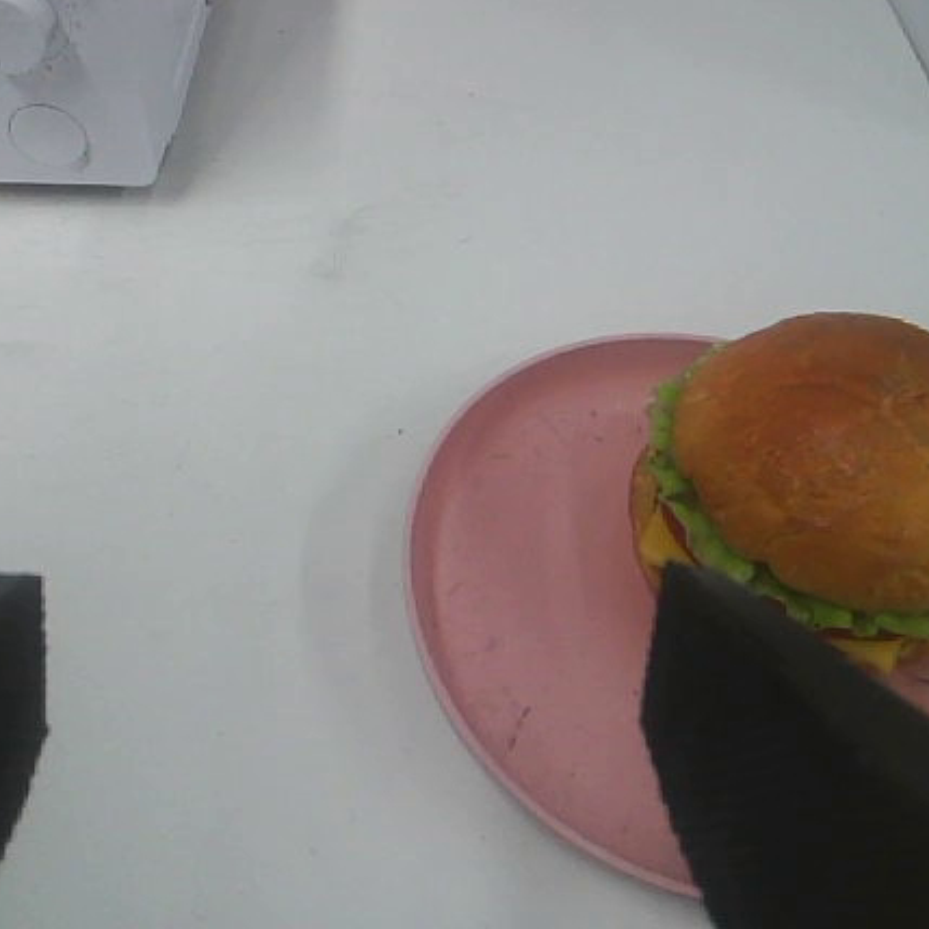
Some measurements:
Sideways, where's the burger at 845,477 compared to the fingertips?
Right: 14.7 centimetres.

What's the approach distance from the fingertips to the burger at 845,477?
Around 17.6 centimetres.

